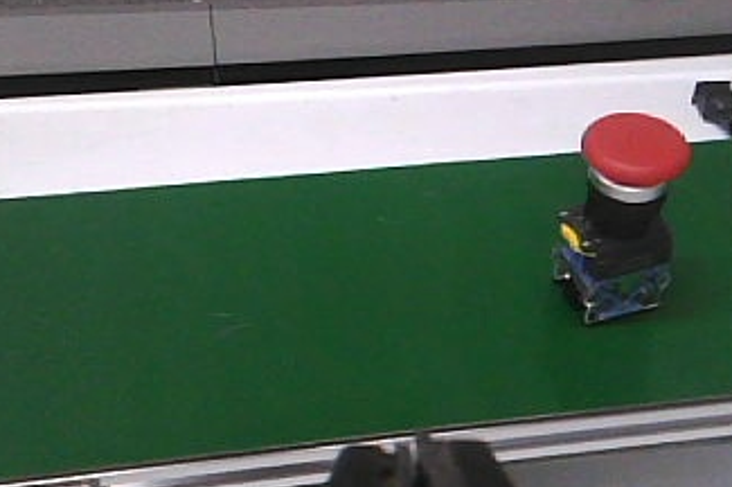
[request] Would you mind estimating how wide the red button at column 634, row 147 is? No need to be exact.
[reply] 4 centimeters
